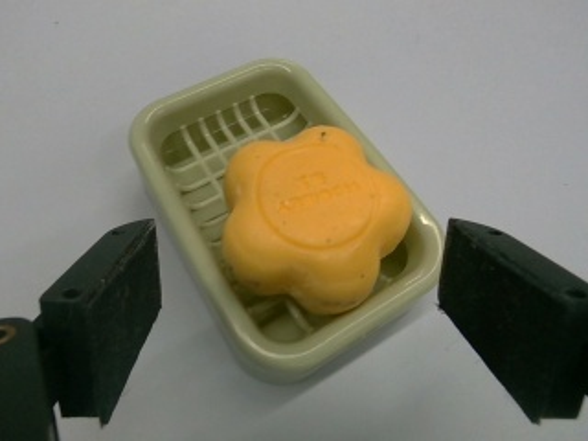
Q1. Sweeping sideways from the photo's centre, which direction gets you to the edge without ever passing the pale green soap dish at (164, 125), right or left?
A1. right

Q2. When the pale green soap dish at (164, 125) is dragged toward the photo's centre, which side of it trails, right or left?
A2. left

